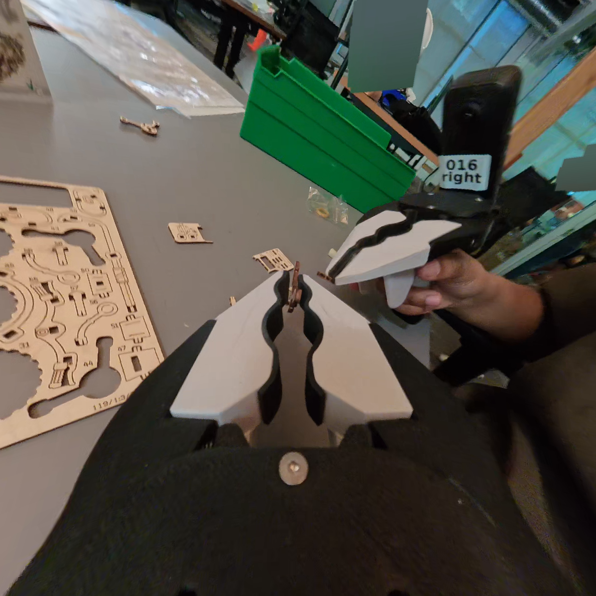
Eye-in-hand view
Depth to the point at (145,254), please.
a: 8.4 cm b: 40.1 cm c: 18.3 cm d: 3.8 cm
-> c
Work out how far the point at (124,298) is from the camera's viewpoint.
a: 4.9 cm b: 8.7 cm c: 15.5 cm
-> c
the depth at the point at (73,359)?
a: 2.8 cm b: 4.6 cm c: 12.5 cm d: 7.6 cm
-> c
